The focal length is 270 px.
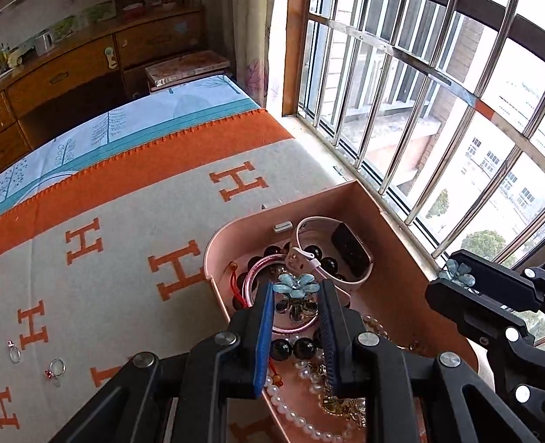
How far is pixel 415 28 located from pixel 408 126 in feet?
0.766

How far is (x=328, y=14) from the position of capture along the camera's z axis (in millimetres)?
608

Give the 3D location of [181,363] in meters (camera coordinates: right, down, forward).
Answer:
(-0.030, 0.045, 0.074)

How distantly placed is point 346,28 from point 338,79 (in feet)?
0.619

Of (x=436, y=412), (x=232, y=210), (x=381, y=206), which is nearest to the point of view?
(x=436, y=412)

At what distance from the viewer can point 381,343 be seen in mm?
73

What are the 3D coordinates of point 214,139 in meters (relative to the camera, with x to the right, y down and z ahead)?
(-0.071, -0.098, 0.309)

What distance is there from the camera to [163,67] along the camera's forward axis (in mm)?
711

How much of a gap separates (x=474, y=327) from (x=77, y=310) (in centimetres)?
27.7

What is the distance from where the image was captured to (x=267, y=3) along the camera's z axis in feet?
1.509

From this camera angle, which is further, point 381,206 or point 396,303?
point 381,206

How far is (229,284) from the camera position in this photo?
7.56 inches

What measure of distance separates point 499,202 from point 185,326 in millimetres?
555

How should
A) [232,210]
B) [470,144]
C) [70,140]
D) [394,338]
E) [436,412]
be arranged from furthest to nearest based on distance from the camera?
1. [470,144]
2. [70,140]
3. [232,210]
4. [394,338]
5. [436,412]

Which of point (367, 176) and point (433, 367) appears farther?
point (367, 176)

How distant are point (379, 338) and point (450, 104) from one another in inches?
21.33

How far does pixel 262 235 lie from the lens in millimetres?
202

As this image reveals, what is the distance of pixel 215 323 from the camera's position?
7.29 inches

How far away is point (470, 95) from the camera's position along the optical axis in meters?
0.351

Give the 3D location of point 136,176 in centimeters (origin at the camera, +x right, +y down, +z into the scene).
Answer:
(-15.4, -5.0, 27.3)

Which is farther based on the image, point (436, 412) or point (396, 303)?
point (396, 303)

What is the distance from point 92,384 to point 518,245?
0.665 meters

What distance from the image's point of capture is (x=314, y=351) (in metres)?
0.157
